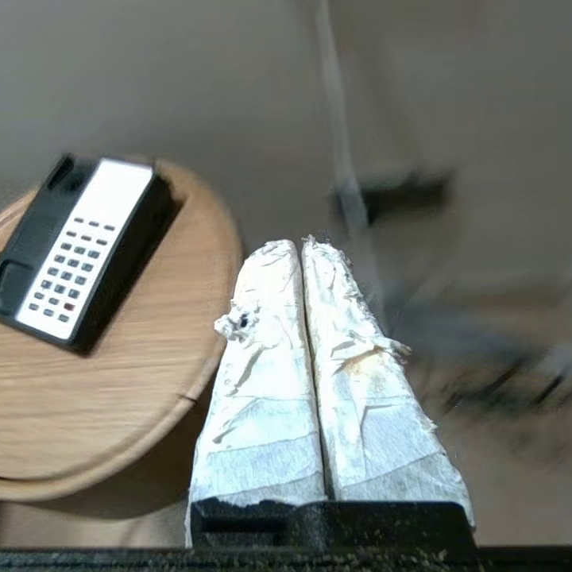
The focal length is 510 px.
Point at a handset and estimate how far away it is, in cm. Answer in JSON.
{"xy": [87, 235], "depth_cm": 52.7}
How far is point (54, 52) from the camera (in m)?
0.60
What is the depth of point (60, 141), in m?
0.73
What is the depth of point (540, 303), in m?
0.97
